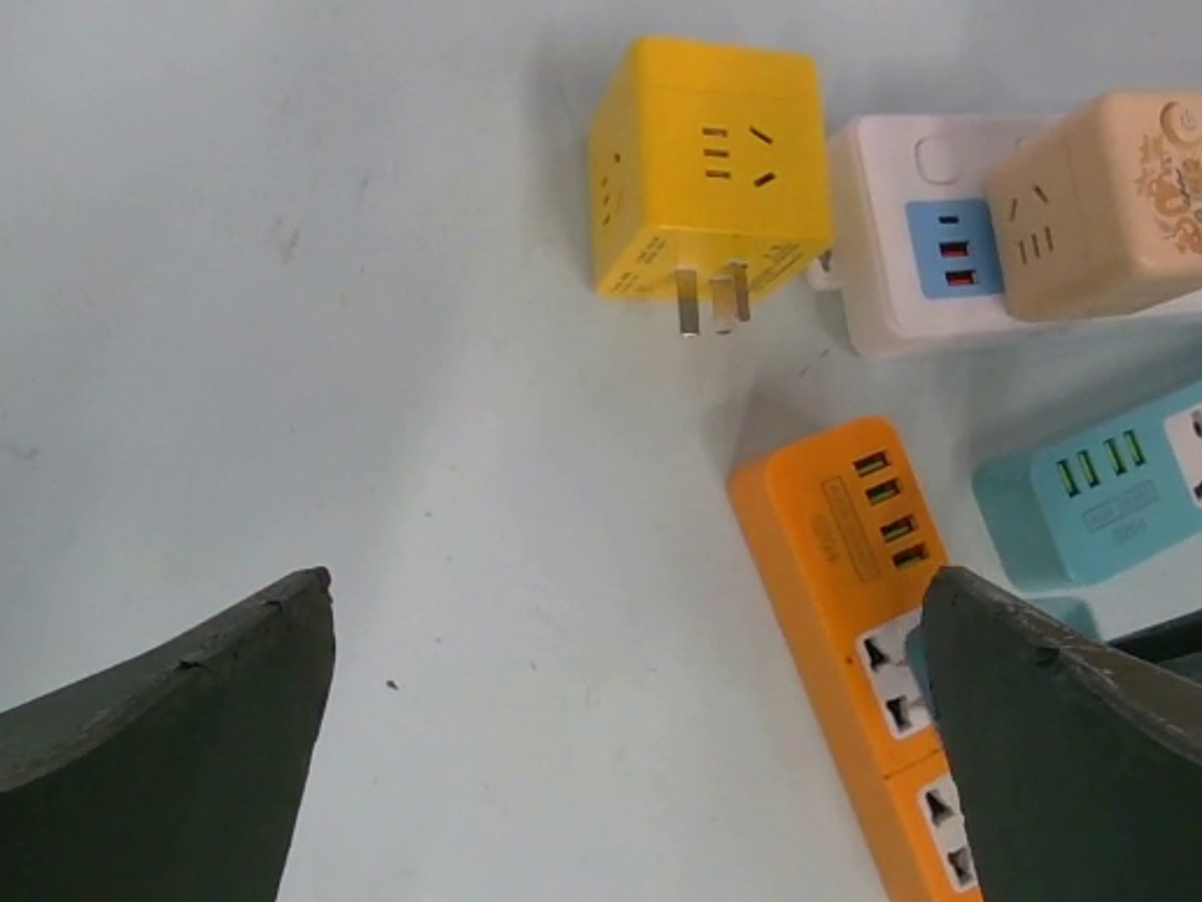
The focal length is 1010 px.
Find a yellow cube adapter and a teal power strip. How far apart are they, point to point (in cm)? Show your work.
Yellow cube adapter: at (706, 138), depth ≈ 28.1 cm
Teal power strip: at (1112, 492), depth ≈ 33.7 cm
Gap in the image plane ≈ 17.3 cm
Depth gap = 33.7 - 28.1 = 5.6 cm
Distance = sqrt(gap in the image plane^2 + depth gap^2) = sqrt(17.3^2 + 5.6^2) = 18.2 cm
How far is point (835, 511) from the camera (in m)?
0.305
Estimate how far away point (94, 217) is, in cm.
28.7
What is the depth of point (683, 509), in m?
0.325
